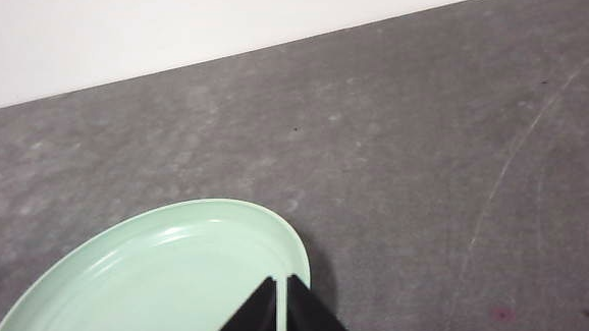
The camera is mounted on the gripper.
| jaw alignment to the green plate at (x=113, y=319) | 11 centimetres to the left; 12 centimetres down. |
| the green plate forward distance from tips along the gripper's axis | 14 centimetres. |
